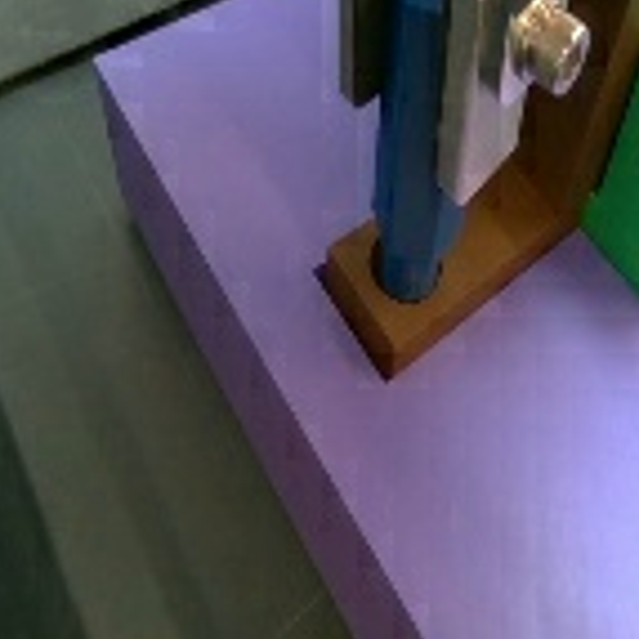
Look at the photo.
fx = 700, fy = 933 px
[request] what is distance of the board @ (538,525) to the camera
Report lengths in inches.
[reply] about 6.4 in
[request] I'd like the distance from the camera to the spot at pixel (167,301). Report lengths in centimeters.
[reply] about 25.9 cm
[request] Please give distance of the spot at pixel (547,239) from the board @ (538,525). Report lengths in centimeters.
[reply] about 6.4 cm
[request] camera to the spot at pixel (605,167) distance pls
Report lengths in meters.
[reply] about 0.192 m
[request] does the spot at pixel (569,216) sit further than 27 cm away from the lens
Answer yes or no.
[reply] no
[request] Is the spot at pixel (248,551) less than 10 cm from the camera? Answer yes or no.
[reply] no
